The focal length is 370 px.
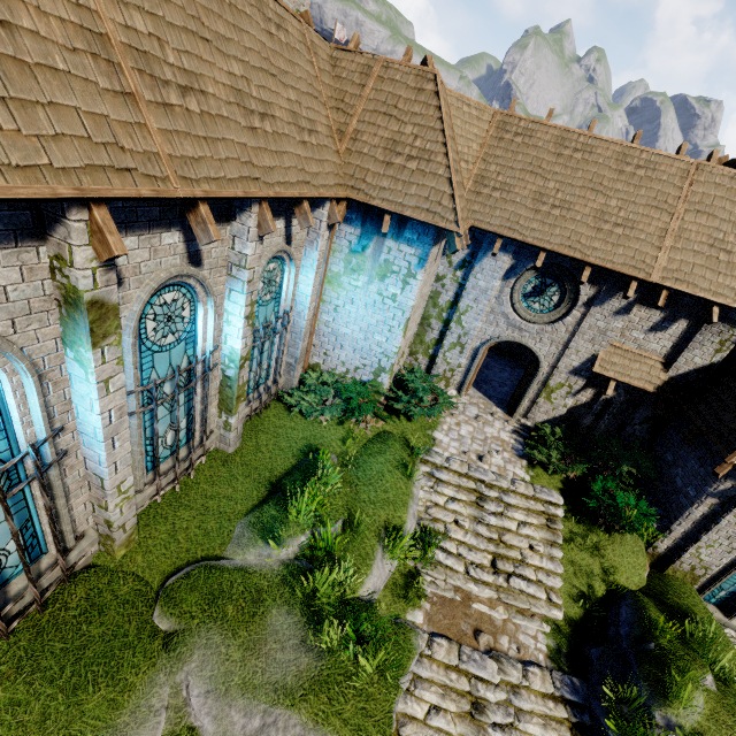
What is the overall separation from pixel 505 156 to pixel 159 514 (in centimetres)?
1321

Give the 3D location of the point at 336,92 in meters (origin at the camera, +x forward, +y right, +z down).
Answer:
(9.55, -0.82, -7.15)

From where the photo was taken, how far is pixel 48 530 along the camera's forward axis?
524cm

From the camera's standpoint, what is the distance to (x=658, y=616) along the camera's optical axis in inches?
366

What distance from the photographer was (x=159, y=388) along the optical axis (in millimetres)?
6406

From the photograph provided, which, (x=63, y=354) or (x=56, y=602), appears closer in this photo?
(x=63, y=354)

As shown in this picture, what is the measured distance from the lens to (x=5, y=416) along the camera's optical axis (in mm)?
4180

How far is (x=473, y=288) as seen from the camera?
40.4ft

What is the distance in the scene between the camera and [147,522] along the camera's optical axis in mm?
6930

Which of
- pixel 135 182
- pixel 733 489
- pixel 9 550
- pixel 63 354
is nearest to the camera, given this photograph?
pixel 135 182

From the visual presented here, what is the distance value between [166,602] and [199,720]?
168 centimetres

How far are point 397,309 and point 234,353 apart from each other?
4844mm

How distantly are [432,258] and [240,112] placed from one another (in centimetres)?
596

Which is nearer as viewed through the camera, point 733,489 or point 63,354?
point 63,354

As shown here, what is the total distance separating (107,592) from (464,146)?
44.7ft

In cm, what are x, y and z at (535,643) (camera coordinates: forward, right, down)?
(916, 417, 686)

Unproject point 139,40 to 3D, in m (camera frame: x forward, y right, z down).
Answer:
(4.31, -2.67, -3.83)

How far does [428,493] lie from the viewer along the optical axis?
10.8 m

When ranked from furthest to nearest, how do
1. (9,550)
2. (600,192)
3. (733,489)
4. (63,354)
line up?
(600,192) > (733,489) > (9,550) > (63,354)

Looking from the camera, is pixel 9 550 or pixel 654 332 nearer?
pixel 9 550

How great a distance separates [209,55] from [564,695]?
14088 mm

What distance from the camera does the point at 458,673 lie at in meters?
8.37

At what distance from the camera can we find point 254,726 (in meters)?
5.02
